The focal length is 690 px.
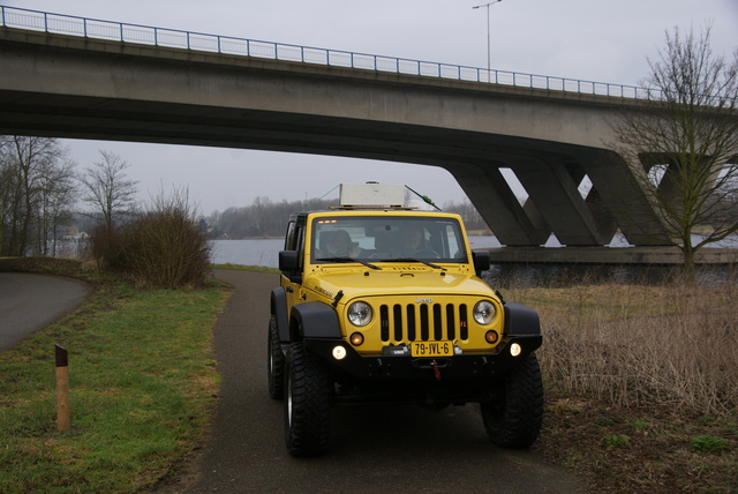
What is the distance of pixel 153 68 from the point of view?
26531 millimetres

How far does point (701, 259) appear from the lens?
33531 millimetres

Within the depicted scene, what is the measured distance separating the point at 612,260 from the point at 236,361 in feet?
111

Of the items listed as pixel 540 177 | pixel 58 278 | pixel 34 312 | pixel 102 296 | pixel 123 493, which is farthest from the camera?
pixel 540 177

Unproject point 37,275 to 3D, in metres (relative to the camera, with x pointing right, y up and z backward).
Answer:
(-14.12, -1.20, -29.38)

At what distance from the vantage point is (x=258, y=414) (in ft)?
23.7

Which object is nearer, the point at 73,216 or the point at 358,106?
the point at 358,106

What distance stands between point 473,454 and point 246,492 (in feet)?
6.35

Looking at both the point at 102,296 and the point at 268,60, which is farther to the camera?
the point at 268,60

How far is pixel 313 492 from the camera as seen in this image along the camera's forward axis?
16.1 ft

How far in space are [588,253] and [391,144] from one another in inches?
561

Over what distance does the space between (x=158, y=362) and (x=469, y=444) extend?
538cm

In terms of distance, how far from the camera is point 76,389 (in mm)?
7816

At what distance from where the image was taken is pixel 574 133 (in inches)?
1447

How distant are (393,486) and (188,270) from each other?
61.1 feet

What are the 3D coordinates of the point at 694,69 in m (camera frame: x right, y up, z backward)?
(12.62, 6.86, -26.72)

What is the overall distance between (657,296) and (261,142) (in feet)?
95.4

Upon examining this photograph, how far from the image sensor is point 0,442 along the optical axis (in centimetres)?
556

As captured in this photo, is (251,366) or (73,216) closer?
(251,366)

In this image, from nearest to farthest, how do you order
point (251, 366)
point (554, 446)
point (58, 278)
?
1. point (554, 446)
2. point (251, 366)
3. point (58, 278)

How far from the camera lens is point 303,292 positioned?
21.9 feet

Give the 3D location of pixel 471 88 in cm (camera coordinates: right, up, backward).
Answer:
(485, 754, -3278)

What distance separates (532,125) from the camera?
35.5 metres
